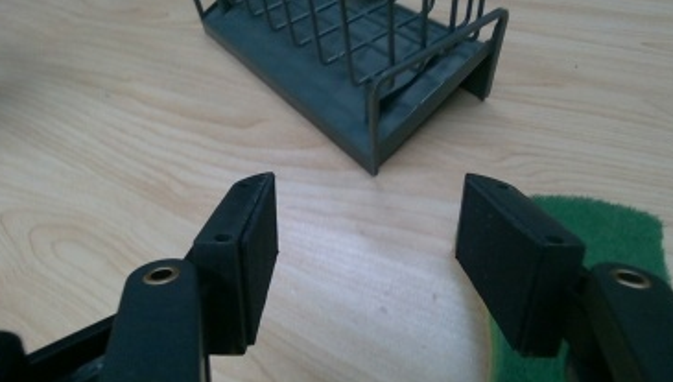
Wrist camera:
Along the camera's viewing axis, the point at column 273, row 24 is 0.296 meters out.
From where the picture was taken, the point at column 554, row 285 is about 0.074 meters away.
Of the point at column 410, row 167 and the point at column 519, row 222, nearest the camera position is the point at column 519, row 222.
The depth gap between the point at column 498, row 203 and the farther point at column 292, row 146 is 0.156 meters.
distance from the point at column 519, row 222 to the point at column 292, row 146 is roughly 0.178 meters
